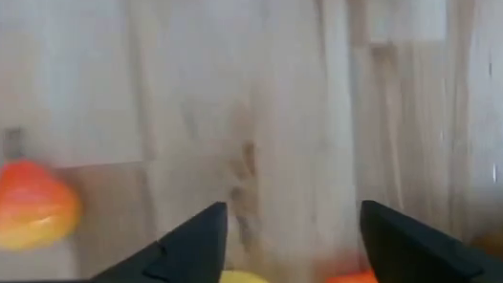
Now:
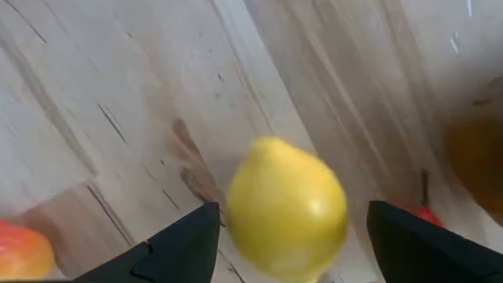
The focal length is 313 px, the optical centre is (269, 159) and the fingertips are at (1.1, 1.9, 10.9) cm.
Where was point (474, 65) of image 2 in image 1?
out of view
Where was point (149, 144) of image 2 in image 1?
[214, 154]
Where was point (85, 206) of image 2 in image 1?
[127, 186]
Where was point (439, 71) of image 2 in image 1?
[476, 190]
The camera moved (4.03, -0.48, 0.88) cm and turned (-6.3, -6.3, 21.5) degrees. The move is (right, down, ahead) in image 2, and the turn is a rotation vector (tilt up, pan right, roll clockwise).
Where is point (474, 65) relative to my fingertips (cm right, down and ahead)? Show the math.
In image 1: out of view, so can't triangulate
Depth by eye ~ 12.3 cm
Right of the camera ~ 8.2 cm
Down from the camera ~ -3.8 cm
From the fingertips = (right, down, depth) - fingertips = (8.2, -3.8, 12.3) - (1.1, 1.9, 10.9) = (7.1, -5.7, 1.4) cm
Between the fingers? no
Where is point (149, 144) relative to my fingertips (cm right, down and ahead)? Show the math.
In image 1: (214, 154)
Lens distortion: small
With the camera's turn undone = (214, 154) rotated by (6.3, 6.3, -21.5) degrees = (244, 135)
Disparity in x = 244 - 149 = 95 px
Pixels from centre = 244 - 269 = -25 px
Depth = (focal length * move right - pixels from centre * move ahead) / disparity = (313 * 4.03 - (-25) * 0.88) / 95 = (1261.39 - (-22)) / 95 = 1283.39 / 95 = 13.5 cm
Right of the camera = (x - centre x) * depth / focal length = (149 - 269) * 13.5 / 313 = -5.2 cm
Down from the camera = (y - centre y) * depth / focal length = (144 - 159) * 13.5 / 313 = -0.6 cm
From the fingertips = (right, down, depth) - fingertips = (-5.2, -0.6, 13.5) - (1.1, 1.9, 10.9) = (-6.3, -2.5, 2.6) cm
Between the fingers? no
